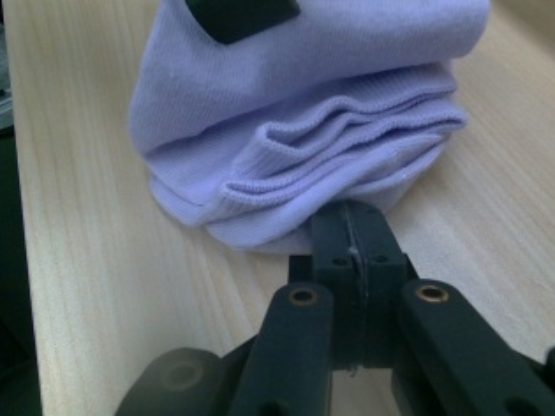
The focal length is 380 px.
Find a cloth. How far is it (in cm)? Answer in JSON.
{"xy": [293, 118], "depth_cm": 10.2}
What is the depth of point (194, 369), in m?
0.052
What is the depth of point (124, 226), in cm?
13.0
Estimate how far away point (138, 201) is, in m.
0.134
